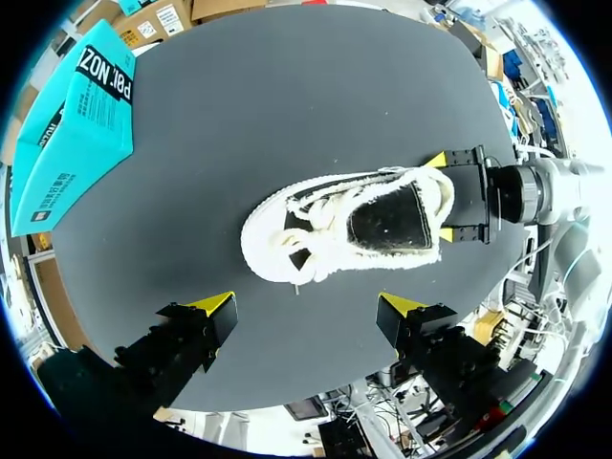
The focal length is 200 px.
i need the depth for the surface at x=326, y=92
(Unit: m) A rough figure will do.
0.23 m
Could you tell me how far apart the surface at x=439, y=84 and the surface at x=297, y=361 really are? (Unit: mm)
539 mm
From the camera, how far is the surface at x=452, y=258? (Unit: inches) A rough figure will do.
11 in
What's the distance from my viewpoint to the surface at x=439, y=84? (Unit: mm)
253 mm
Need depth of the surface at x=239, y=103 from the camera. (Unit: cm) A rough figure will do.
21 cm
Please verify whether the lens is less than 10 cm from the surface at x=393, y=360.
no
